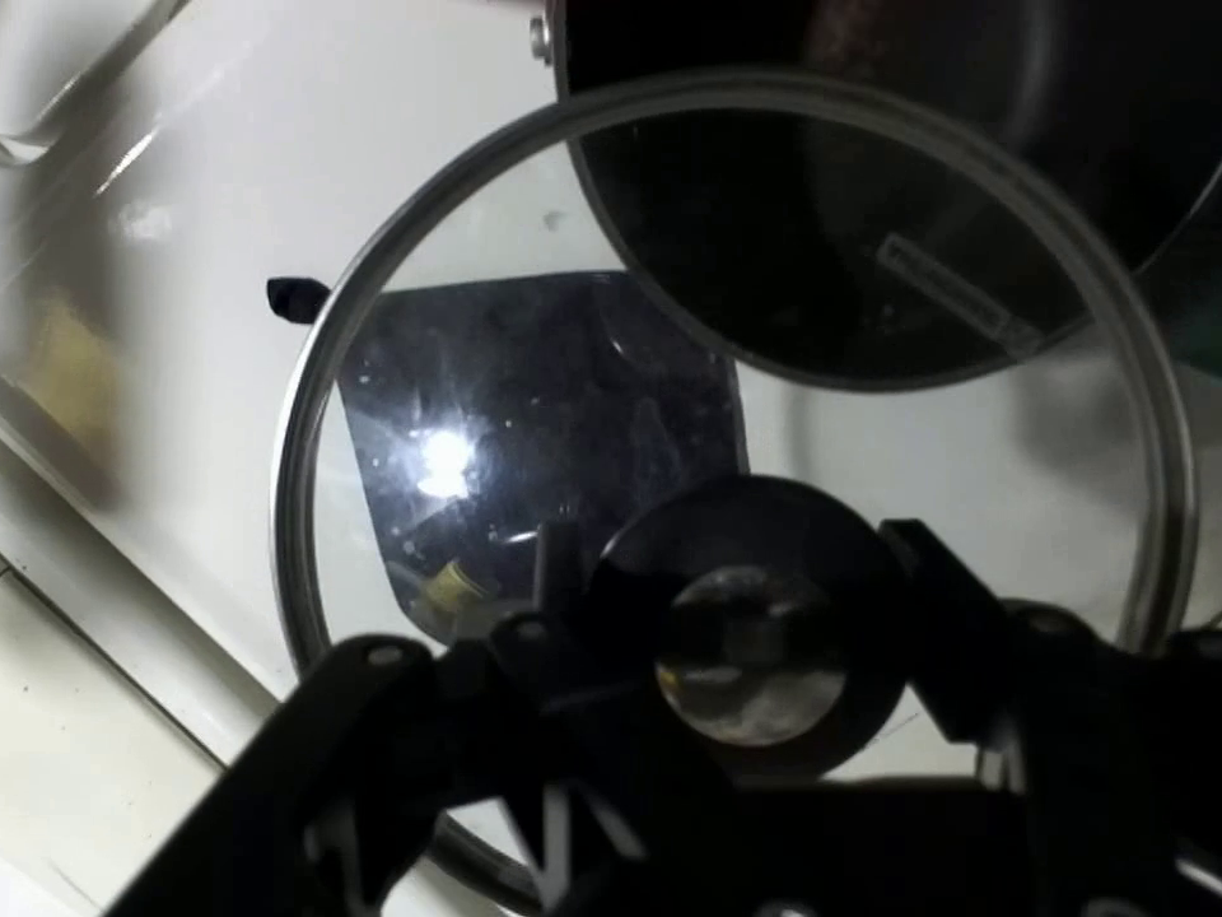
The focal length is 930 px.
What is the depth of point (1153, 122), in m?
0.293
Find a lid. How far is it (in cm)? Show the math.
Location: (584, 348)
Opposite edges: (298, 372), (1163, 355)
Apparent size = √((1163 - 298)² + (372 - 355)²) = 865 px
Physical size ≈ 17.5 cm
Depth = focal length × physical size / apparent size = 930 × 17.5 / 865 = 18.8 cm
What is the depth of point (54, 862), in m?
0.465
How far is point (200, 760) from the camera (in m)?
0.450
